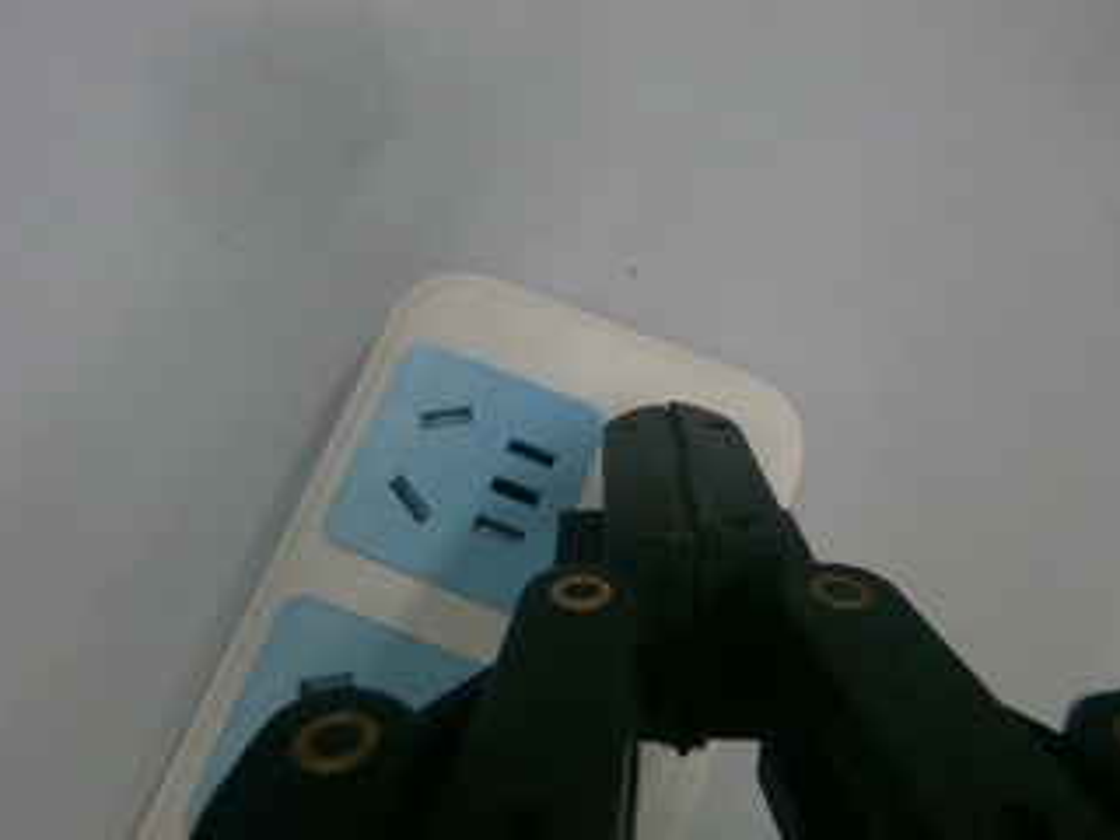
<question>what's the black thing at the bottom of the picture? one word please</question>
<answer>gripper</answer>
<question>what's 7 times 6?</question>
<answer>7 times 6 is 42.</answer>
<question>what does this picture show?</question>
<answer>a closed black robot gripper is over a white power strip with blue outlet panels, lying on a pale surface.</answer>
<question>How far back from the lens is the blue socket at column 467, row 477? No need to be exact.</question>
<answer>Somewhere near 5 inches.</answer>
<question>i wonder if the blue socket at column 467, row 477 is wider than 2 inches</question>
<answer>No.</answer>
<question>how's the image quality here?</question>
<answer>it's a bit soft and dim, but the main things are still easy to make out.</answer>
